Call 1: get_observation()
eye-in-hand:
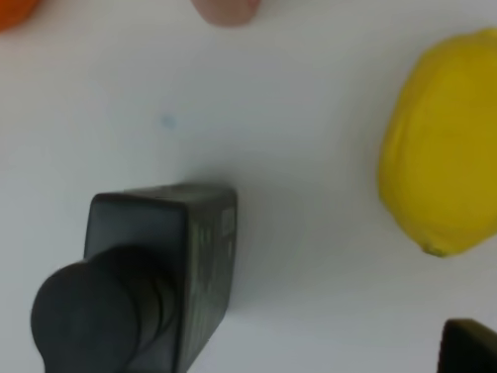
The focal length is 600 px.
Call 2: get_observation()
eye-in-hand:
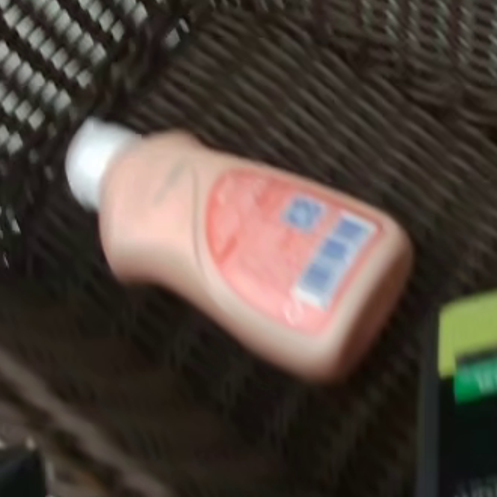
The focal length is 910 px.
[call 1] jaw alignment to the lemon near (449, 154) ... Right 9.3 cm / up 0.5 cm
